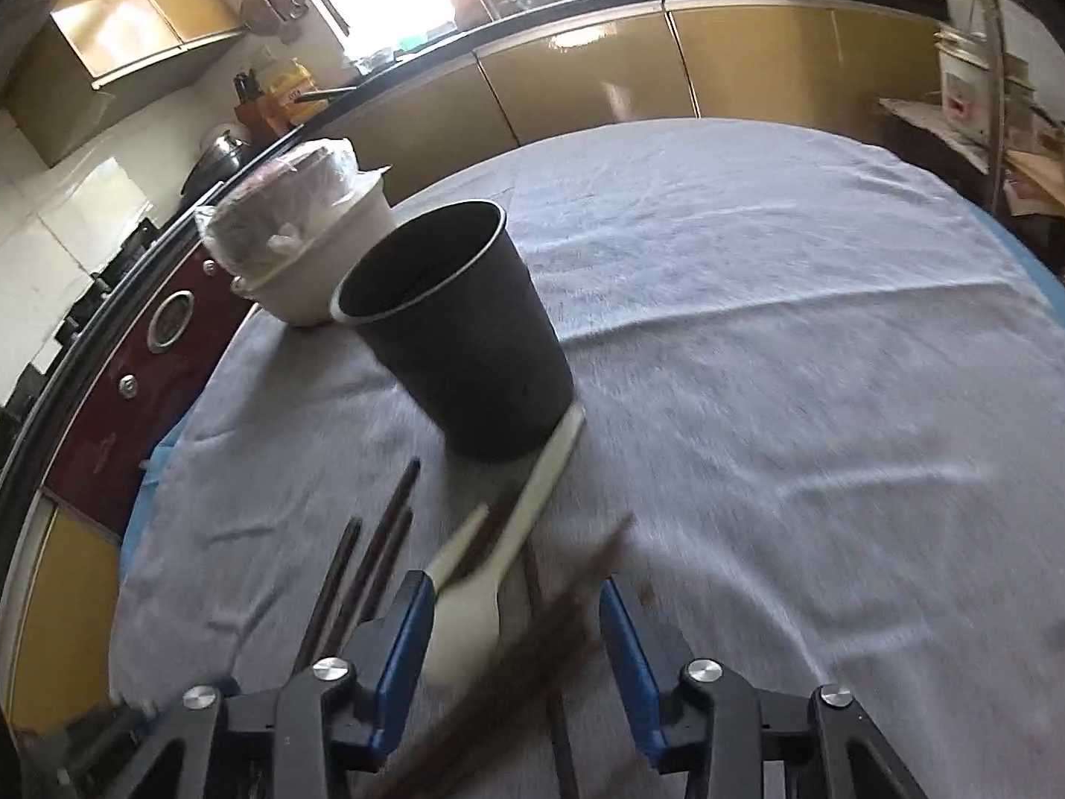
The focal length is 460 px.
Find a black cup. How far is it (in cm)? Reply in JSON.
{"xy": [444, 305], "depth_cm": 15.2}
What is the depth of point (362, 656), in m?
0.09
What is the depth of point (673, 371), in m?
0.21
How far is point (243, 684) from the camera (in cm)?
21.4
